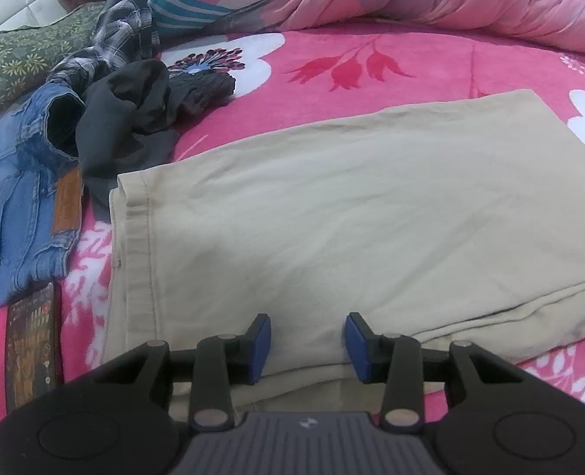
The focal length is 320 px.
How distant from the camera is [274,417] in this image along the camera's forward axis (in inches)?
2.36

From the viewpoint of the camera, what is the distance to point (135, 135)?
255mm

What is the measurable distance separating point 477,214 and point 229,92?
0.836 feet

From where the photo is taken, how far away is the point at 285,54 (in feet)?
1.176

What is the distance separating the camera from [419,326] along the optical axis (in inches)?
5.83

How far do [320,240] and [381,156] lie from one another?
81mm

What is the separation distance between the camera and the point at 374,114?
0.243m

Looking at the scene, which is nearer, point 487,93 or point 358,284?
point 358,284

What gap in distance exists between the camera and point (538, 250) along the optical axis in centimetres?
16.4

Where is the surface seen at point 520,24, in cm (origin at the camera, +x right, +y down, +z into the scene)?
(32.7, -32.1, 31.4)

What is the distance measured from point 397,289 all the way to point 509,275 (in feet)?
0.235

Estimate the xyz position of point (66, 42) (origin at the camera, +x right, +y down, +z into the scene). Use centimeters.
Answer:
(-44.3, -38.4, 43.4)

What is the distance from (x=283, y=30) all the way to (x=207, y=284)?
0.395m

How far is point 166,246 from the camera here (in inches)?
7.17

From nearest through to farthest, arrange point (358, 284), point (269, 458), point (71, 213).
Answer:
point (269, 458) → point (358, 284) → point (71, 213)

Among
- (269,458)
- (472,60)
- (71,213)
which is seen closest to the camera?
(269,458)

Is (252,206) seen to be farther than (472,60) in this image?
No

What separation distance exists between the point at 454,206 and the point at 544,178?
0.322ft

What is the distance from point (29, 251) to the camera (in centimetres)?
22.0

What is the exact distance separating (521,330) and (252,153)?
0.203m

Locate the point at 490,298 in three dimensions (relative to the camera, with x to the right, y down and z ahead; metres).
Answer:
(0.108, 0.032, 0.154)

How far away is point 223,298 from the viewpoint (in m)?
0.163

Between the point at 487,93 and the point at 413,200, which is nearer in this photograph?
the point at 413,200
